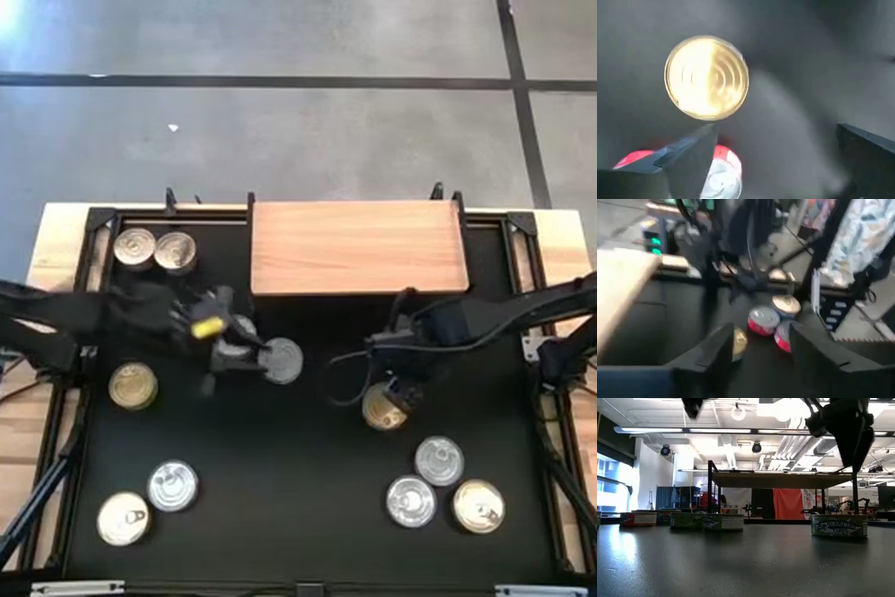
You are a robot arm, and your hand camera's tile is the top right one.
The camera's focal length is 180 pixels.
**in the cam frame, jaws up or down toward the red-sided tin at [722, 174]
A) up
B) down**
B) down

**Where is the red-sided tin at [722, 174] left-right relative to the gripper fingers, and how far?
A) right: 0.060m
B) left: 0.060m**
B) left: 0.060m

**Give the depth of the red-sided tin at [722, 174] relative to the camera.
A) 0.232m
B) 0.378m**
A) 0.232m

